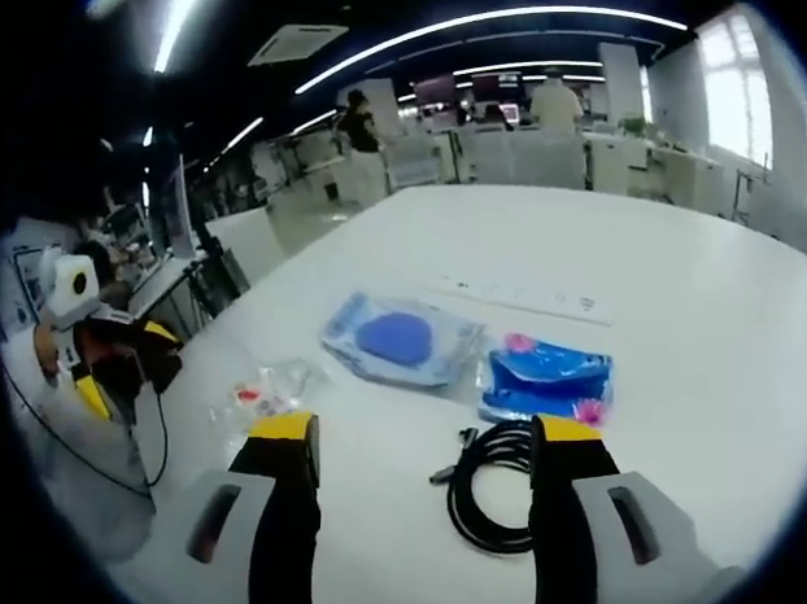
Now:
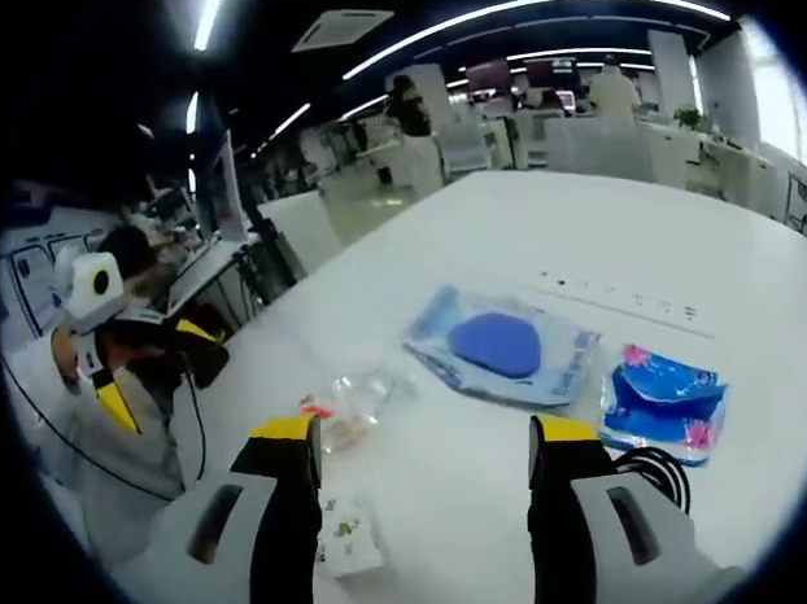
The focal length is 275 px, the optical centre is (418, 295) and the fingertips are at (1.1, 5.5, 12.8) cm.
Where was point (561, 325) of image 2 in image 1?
[450, 320]
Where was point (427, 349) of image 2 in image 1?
[338, 344]
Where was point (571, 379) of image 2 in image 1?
[452, 363]
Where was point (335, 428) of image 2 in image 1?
[261, 408]
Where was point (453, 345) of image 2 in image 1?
[359, 340]
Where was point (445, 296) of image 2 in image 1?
[356, 300]
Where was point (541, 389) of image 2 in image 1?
[428, 373]
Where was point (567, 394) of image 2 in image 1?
[448, 376]
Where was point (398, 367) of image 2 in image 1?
[314, 359]
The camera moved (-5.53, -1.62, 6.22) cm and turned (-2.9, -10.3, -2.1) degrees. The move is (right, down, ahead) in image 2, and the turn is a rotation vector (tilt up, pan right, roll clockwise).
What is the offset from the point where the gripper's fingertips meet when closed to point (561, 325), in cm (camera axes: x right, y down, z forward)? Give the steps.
In image 1: (450, 320)
Lens distortion: too large to triangulate
Depth ≈ 27.4 cm
Right of the camera ≈ 15.8 cm
Down from the camera ≈ 3.4 cm
From the fingertips = (right, down, depth) − fingertips = (15.8, 3.4, 27.4) − (1.1, 5.5, 12.8) = (14.7, -2.1, 14.6) cm
Between the fingers? no
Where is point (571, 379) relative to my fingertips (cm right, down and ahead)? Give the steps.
In image 1: (452, 363)
Lens distortion: too large to triangulate
Depth ≈ 21.7 cm
Right of the camera ≈ 14.1 cm
Down from the camera ≈ 7.8 cm
From the fingertips = (right, down, depth) − fingertips = (14.1, 7.8, 21.7) − (1.1, 5.5, 12.8) = (13.0, 2.3, 8.9) cm
Between the fingers? no
